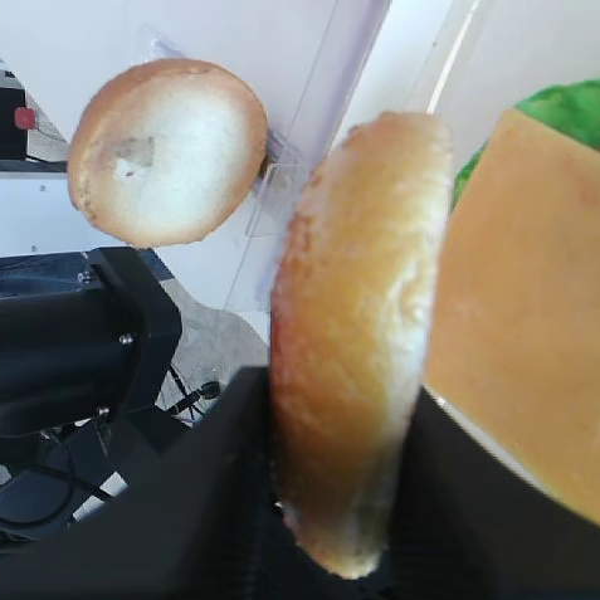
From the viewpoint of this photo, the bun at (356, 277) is 8.9 cm away.
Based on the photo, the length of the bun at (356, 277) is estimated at 7.9 cm.
